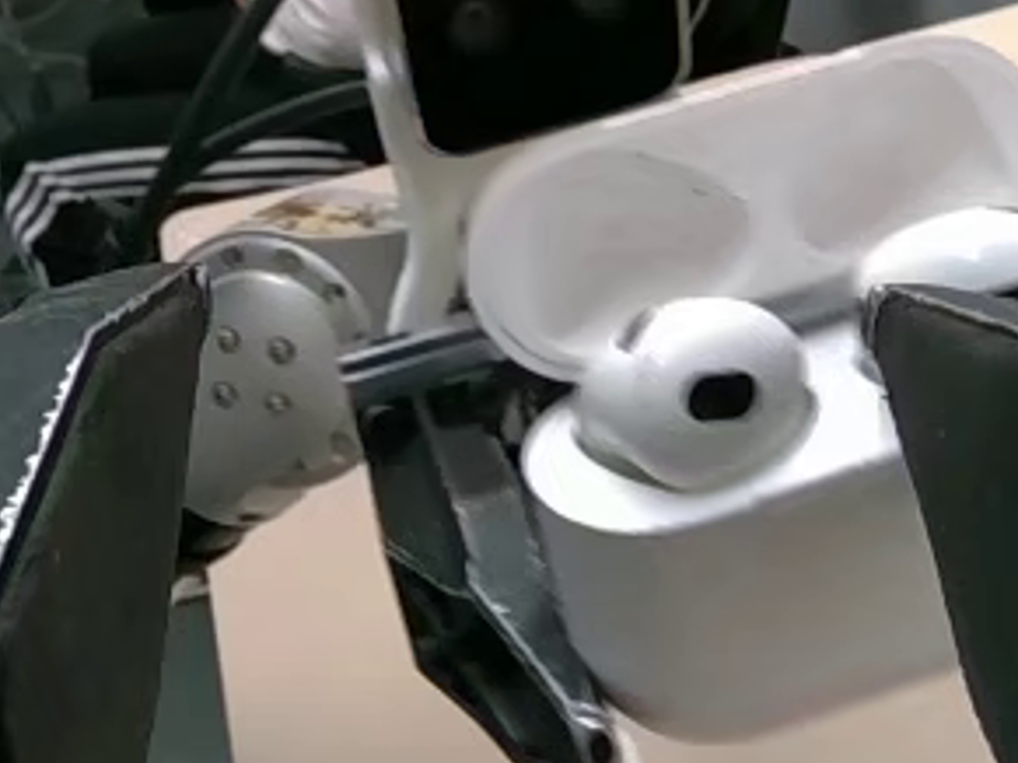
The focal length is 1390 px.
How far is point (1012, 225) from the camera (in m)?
0.151
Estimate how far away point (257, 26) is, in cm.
25.4
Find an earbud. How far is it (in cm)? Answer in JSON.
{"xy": [697, 397], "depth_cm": 14.0}
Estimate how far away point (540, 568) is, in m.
0.154
